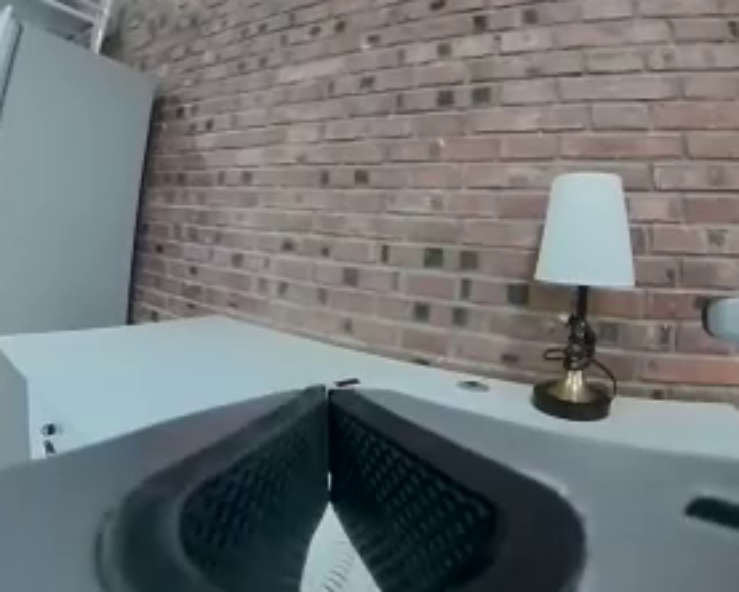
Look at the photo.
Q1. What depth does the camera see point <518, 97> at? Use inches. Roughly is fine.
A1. 29 in

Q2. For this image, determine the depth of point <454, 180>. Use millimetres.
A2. 808 mm

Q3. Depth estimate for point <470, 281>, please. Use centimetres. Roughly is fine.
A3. 82 cm

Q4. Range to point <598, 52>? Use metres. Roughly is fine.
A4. 0.65 m

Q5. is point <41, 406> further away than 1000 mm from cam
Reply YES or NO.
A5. NO

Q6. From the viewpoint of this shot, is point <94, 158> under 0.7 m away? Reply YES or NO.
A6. NO

